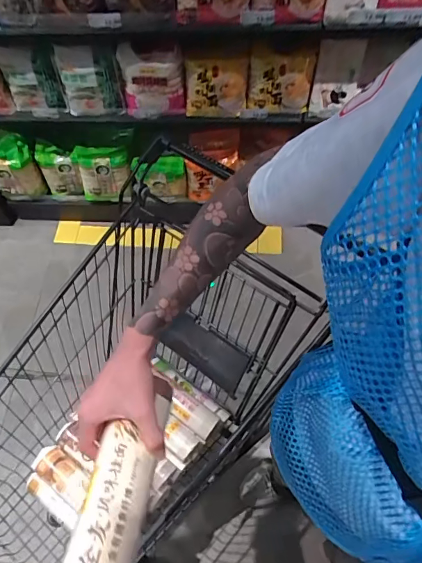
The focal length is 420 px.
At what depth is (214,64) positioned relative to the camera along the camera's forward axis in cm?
120.5

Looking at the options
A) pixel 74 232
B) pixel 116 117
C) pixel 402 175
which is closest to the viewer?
pixel 402 175

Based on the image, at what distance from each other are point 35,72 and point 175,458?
1.205 metres

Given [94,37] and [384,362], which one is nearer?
[384,362]

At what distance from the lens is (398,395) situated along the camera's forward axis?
276 millimetres

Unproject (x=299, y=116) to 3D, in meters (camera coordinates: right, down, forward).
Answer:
(0.273, -0.516, 1.370)

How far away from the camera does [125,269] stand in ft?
3.130

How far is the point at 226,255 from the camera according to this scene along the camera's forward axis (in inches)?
18.64

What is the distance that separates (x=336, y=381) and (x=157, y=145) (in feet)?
1.904

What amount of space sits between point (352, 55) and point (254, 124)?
32.6 cm

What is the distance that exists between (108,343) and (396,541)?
741mm

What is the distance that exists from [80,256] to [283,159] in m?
1.614

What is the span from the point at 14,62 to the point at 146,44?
1.449 feet

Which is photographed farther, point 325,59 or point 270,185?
point 325,59

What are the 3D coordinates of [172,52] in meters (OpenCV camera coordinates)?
(-0.107, -0.613, 1.157)

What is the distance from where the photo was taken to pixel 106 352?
100.6 cm

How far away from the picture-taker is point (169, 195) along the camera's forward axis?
5.453ft

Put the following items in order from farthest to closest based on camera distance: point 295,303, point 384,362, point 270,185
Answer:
point 295,303, point 270,185, point 384,362

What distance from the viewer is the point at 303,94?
1.309 metres

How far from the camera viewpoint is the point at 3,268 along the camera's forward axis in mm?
1781

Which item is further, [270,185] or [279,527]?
[279,527]

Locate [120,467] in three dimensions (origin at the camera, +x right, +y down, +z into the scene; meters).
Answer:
(-0.092, 0.188, 0.411)

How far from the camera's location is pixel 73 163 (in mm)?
1553
